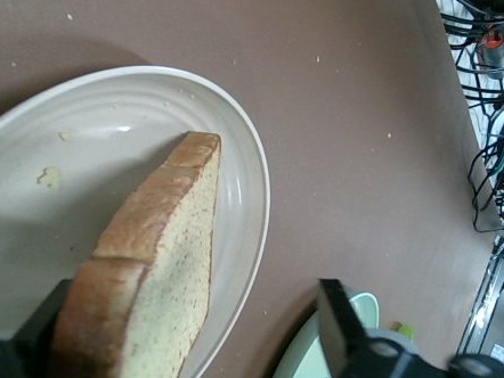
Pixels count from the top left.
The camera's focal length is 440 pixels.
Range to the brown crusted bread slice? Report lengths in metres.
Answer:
0.115 metres
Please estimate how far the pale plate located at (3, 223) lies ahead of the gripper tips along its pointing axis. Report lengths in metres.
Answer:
0.006 metres
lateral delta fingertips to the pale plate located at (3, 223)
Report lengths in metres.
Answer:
Left 0.076 metres
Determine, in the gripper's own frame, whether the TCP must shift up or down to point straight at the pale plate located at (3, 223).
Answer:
Up
